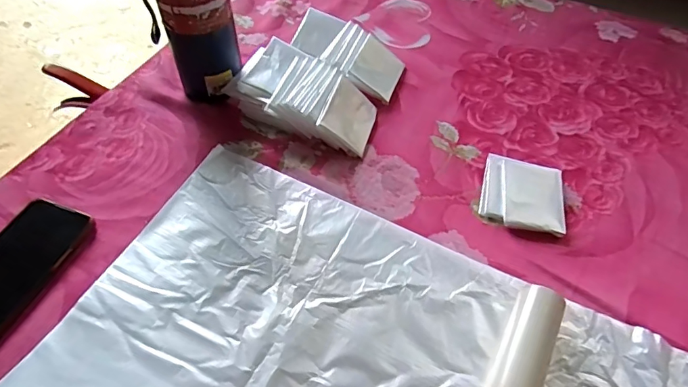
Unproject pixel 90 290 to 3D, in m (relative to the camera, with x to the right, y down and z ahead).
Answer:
(-0.226, 0.087, 0.423)

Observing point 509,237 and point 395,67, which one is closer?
point 509,237

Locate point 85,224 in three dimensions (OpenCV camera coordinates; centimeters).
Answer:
(-25.6, 3.1, 46.9)

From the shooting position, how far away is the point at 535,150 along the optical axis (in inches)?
21.57

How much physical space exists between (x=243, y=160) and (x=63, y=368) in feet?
0.83

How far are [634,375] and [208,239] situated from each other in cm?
39.3

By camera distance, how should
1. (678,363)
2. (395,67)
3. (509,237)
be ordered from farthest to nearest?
(395,67)
(509,237)
(678,363)

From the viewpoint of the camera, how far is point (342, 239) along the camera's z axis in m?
0.46

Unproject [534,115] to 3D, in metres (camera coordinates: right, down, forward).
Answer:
(0.237, -0.097, 0.584)

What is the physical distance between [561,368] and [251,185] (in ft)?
1.11

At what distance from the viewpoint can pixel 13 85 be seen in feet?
4.46

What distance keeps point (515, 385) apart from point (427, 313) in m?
0.09

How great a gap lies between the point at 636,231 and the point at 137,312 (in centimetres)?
49.1

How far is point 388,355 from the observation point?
0.40 m

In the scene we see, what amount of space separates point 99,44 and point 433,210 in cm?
156.4

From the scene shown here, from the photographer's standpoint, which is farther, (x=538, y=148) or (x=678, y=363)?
(x=538, y=148)

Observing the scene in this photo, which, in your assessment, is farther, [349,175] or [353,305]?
[349,175]

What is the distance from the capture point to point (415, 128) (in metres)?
0.56

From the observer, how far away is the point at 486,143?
0.55 metres

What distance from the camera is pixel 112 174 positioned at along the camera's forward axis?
518 millimetres

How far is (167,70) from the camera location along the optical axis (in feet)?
2.04

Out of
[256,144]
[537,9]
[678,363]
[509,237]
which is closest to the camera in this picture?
[678,363]

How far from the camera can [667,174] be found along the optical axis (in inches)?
20.93
